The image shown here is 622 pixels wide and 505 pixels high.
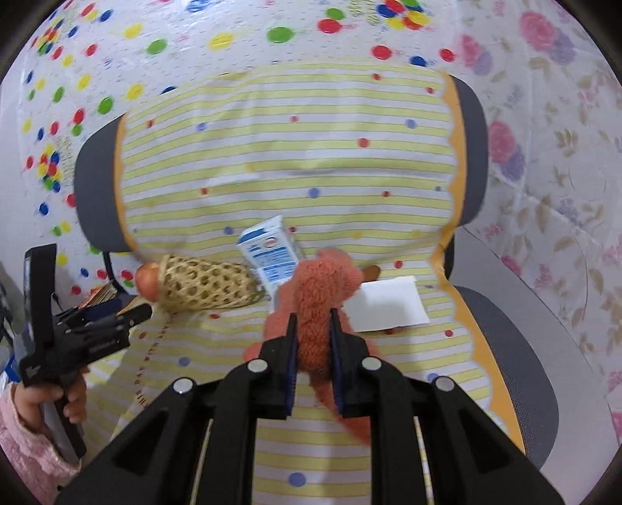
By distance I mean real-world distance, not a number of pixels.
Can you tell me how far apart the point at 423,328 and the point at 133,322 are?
13.19 inches

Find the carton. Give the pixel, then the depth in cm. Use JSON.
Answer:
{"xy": [269, 255], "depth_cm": 31.6}

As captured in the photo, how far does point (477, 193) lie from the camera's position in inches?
11.48

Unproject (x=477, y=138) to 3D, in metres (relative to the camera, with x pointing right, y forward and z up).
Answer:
(0.251, 0.259, 0.187)

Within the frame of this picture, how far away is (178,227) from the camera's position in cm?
32.8

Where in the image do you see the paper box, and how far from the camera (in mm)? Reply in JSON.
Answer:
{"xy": [388, 305], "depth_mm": 309}

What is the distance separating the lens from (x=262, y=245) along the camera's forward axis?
30.6 cm

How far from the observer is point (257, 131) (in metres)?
0.276

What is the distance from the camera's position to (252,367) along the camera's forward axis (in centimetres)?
7.7

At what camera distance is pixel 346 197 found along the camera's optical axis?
315 millimetres

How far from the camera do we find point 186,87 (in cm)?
25.8

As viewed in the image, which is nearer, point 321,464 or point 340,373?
point 340,373

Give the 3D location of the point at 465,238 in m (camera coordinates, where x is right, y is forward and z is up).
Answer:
(0.451, 0.588, 0.068)

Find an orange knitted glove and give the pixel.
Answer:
(319, 295)

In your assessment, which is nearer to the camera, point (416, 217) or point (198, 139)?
point (198, 139)

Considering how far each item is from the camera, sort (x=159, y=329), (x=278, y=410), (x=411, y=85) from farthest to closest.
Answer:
(x=159, y=329), (x=411, y=85), (x=278, y=410)

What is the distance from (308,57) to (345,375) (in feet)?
1.747

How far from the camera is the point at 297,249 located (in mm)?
336

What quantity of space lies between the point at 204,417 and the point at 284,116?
1.063ft

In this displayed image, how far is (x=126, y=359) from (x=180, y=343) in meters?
0.099
